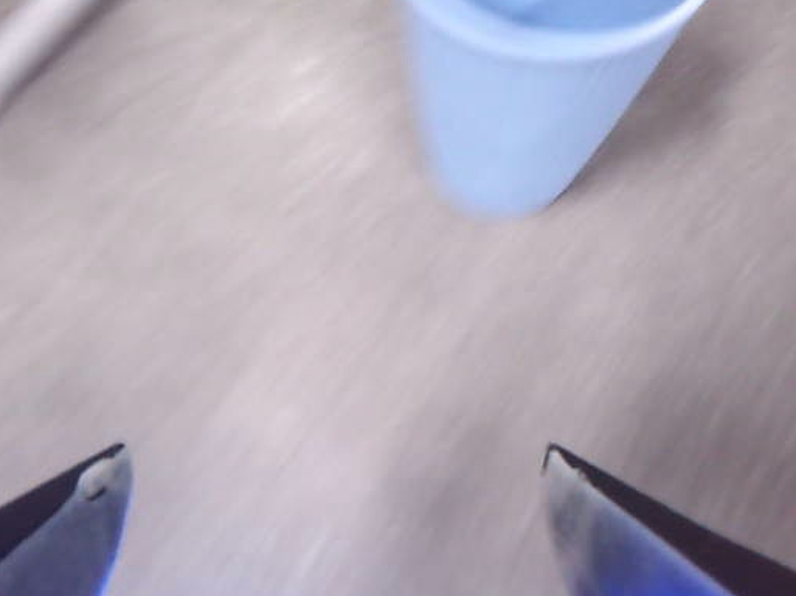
pixel of the cup = x=534, y=75
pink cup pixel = No pink cup in this image.
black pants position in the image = Black pants not found.
